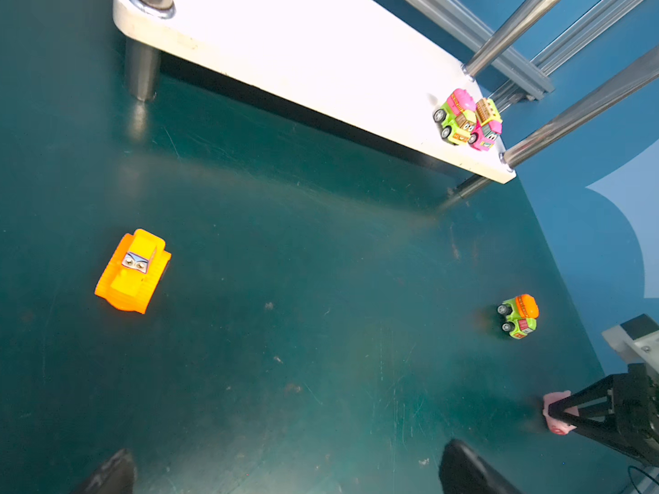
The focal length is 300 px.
What's the camera's distance to point (310, 380)?
A. 18.8 inches
B. 4.2 inches
C. 8.9 inches
=> C. 8.9 inches
I want to know how far the bulldozer at (132, 270) is from the camera.
A. 25.8 inches
B. 12.6 inches
C. 6.2 inches
=> C. 6.2 inches
Looking at this photo, is point (134, 352) or point (606, 354) farther from where the picture was taken?
A. point (134, 352)
B. point (606, 354)
=> B. point (606, 354)
